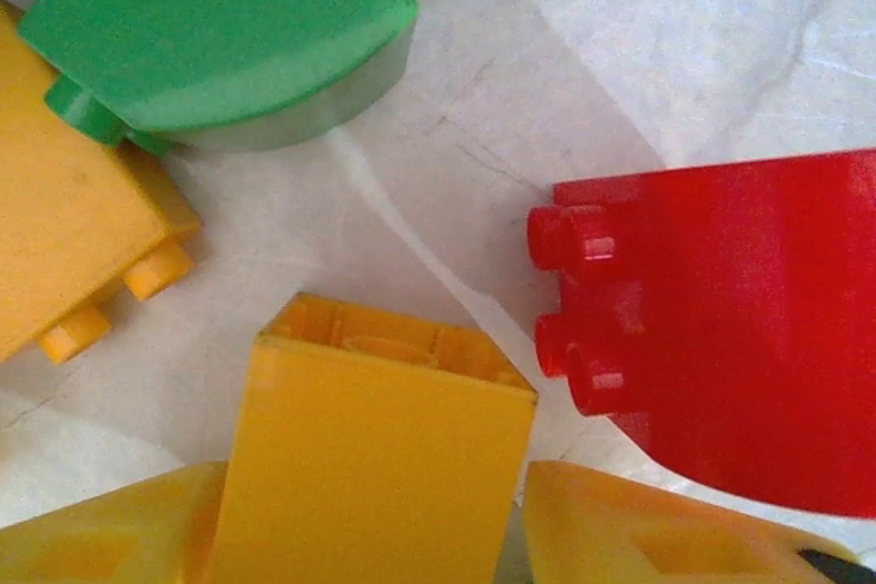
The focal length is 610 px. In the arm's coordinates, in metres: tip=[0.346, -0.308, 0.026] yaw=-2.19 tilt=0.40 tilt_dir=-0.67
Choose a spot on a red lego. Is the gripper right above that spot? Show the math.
Red lego: pixel (730, 324)
Spot straight below the gripper: (379, 494)
Gap right in the image ≈ 0.032 m
Gap up in the image ≈ 0.031 m
Image right, in the arm's axes = (cos(yaw), sin(yaw)) = (cos(-2.19), sin(-2.19)) = (-0.580, -0.814)
Image up, in the arm's axes = (-sin(yaw), cos(yaw)) = (0.814, -0.580)
Move = gap right × image right + gap up × image up = 0.032 × (-0.580, -0.814) + 0.031 × (0.814, -0.580) = (0.007, -0.044) m
Target = tip + move = (0.346, -0.308) + (0.007, -0.044) = (0.353, -0.352) m
Length of the move = √(0.007² + (-0.044)²) = 0.045 m
Lined up (within 0.02 m)? 0.045 ≥ 0.02, so no
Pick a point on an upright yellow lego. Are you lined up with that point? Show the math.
Upright yellow lego: pixel (370, 487)
Spot straight below the gripper: (379, 494)
Gap right in the image ≈ -0.002 m
Gap up in the image ≈ 0.011 m
Image right, in the arm's axes = (cos(yaw), sin(yaw)) = (cos(-2.19), sin(-2.19)) = (-0.580, -0.814)
Image up, in the arm's axes = (-sin(yaw), cos(yaw)) = (0.814, -0.580)
Move = gap right × image right + gap up × image up = -0.002 × (-0.580, -0.814) + 0.011 × (0.814, -0.580) = (0.010, -0.005) m
Target = tip + move = (0.346, -0.308) + (0.010, -0.005) = (0.356, -0.313) m
Length of the move = √(0.010² + (-0.005)²) = 0.011 m
Lined up (within 0.02 m)? 0.011 < 0.02, so yes
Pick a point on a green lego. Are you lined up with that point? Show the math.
Green lego: pixel (222, 17)
Spot straight below the gripper: (379, 494)
Gap right in the image ≈ -0.016 m
Gap up in the image ≈ 0.061 m
Image right, in the arm's axes = (cos(yaw), sin(yaw)) = (cos(-2.19), sin(-2.19)) = (-0.580, -0.814)
Image up, in the arm's axes = (-sin(yaw), cos(yaw)) = (0.814, -0.580)
Move = gap right × image right + gap up × image up = -0.016 × (-0.580, -0.814) + 0.061 × (0.814, -0.580) = (0.059, -0.022) m
Target = tip + move = (0.346, -0.308) + (0.059, -0.022) = (0.405, -0.330) m
Length of the move = √(0.059² + (-0.022)²) = 0.063 m
Lined up (within 0.02 m)? 0.063 ≥ 0.02, so no
